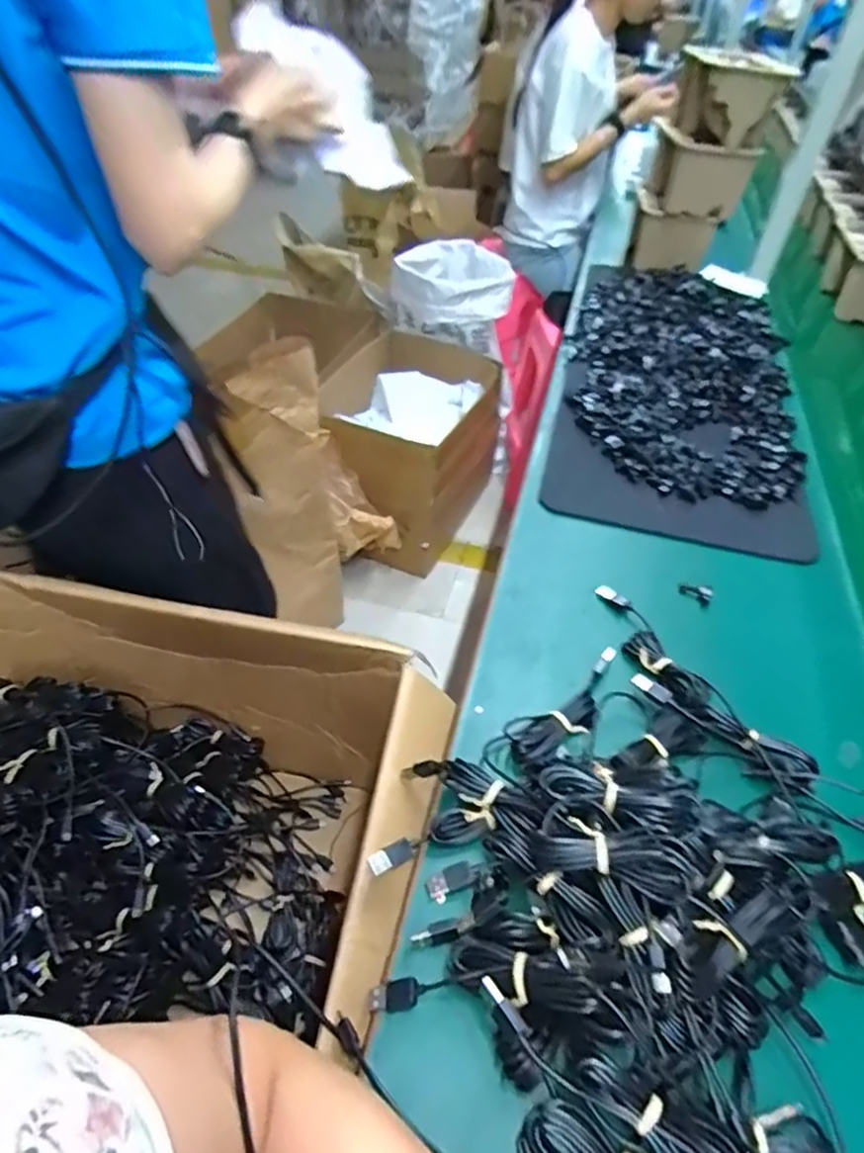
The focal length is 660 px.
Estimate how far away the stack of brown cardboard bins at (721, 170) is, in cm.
115.9
